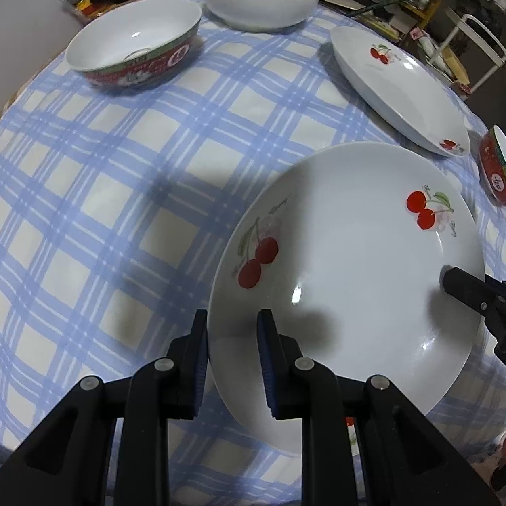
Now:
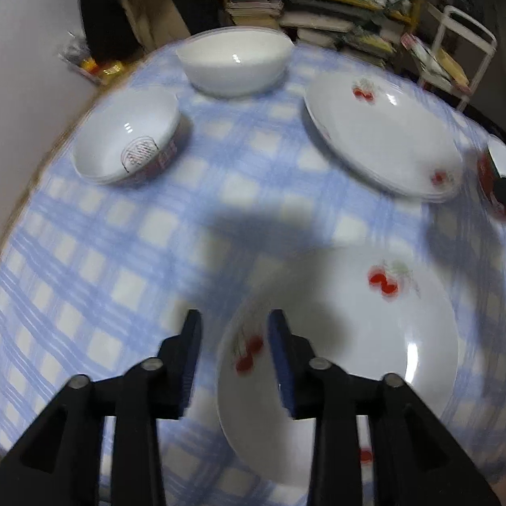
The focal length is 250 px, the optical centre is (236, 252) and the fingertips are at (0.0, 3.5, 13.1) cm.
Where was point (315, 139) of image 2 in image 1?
[335, 77]
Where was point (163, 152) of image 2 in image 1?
[175, 50]
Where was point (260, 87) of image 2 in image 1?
[279, 28]
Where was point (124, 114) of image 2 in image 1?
[134, 20]
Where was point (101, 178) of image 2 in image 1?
[93, 70]
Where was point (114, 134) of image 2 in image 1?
[118, 35]
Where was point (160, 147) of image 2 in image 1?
[175, 44]
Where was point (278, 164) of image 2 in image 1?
[297, 89]
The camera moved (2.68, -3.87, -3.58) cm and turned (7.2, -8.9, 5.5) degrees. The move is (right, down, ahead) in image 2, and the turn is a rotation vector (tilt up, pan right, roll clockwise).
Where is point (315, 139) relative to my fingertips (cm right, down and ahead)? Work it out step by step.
Match in image 1: (335, 77)
Lens distortion: too large to triangulate
Estimated depth ≈ 21.6 cm
Right of the camera ≈ 7.7 cm
Down from the camera ≈ -10.9 cm
Offset = (right, down, depth) − fingertips = (7.7, -10.9, 21.6) − (0.0, 3.5, 13.1) = (7.7, -14.4, 8.5) cm
Is that point where the fingertips would close? no
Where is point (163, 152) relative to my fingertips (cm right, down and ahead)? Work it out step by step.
Match in image 1: (175, 50)
Lens distortion: too large to triangulate
Estimated depth ≈ 18.5 cm
Right of the camera ≈ -5.9 cm
Down from the camera ≈ -8.1 cm
Offset = (right, down, depth) − fingertips = (-5.9, -8.1, 18.5) − (0.0, 3.5, 13.1) = (-5.9, -11.6, 5.4) cm
Is that point where the fingertips would close? no
